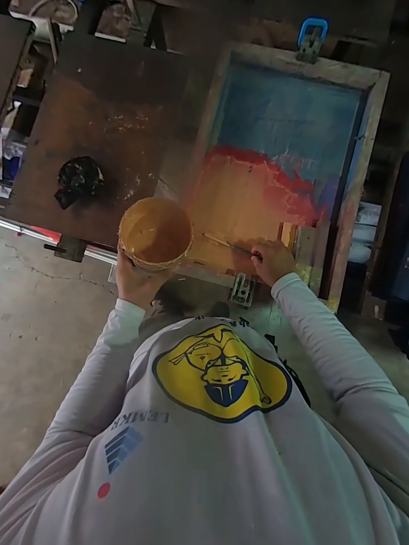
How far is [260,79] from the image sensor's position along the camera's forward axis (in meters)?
0.649

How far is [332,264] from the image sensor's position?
57.5cm

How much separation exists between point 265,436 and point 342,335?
0.892 ft

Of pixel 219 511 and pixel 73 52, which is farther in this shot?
pixel 73 52

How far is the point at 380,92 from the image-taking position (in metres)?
0.600

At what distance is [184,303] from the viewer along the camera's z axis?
150.1 centimetres

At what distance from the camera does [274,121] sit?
0.638 meters

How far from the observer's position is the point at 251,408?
0.243 metres

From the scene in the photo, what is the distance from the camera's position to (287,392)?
288mm

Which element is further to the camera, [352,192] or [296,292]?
[352,192]

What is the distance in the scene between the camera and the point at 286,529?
152 millimetres

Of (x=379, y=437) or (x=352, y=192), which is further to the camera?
(x=352, y=192)

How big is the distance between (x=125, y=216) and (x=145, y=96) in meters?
0.509

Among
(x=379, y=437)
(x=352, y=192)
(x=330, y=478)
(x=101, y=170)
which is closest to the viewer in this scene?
(x=330, y=478)

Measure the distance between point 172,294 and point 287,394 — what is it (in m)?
1.257

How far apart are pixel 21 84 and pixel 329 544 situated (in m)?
2.193

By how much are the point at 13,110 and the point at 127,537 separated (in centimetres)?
206.9

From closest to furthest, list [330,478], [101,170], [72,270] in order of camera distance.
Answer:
[330,478] < [101,170] < [72,270]

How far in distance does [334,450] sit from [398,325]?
1.607ft

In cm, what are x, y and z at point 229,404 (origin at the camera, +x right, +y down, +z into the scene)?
(2.8, 15.0, 25.8)

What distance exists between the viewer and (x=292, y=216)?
2.003ft

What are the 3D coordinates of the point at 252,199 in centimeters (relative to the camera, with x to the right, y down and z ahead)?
(13.2, -19.9, 61.5)

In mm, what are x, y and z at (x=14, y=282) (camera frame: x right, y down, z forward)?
(-1313, 72, 1563)
